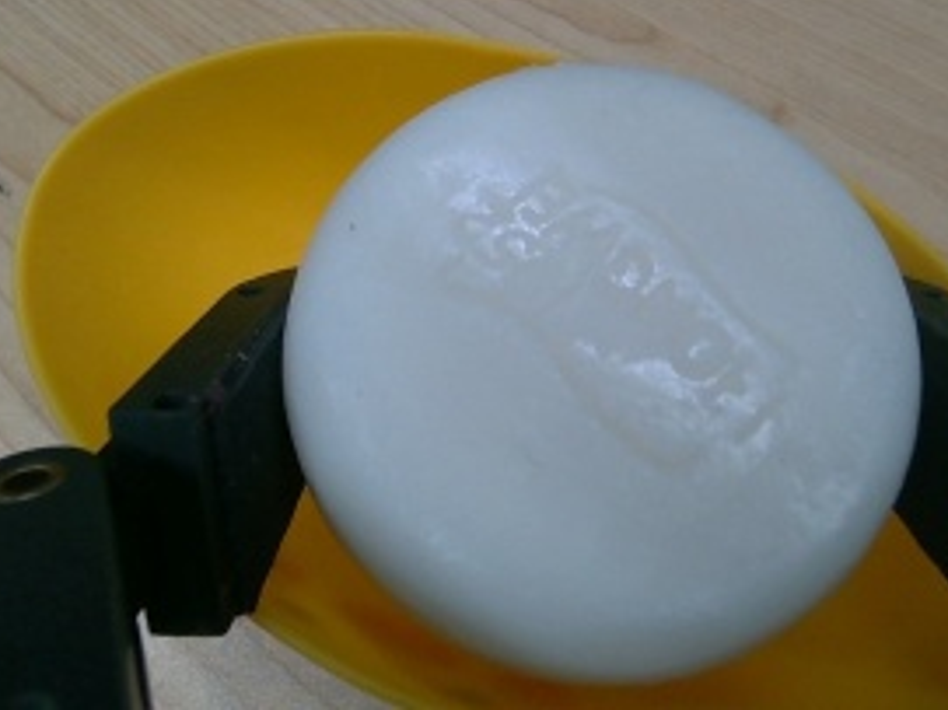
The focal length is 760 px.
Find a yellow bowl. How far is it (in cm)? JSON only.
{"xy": [190, 180], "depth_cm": 10.7}
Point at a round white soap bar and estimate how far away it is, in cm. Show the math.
Pixel: (603, 351)
Opposite edges: (377, 150), (820, 593)
Size in the image = √((820 − 377)² + (593 − 150)²) = 626 px
Physical size ≈ 5.7 cm
Depth = focal length × physical size ÷ size in the image = 760 × 5.7 ÷ 626 = 6.9 cm
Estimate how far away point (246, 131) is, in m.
0.108
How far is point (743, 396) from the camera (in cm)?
6.5
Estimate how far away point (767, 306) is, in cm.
6.8
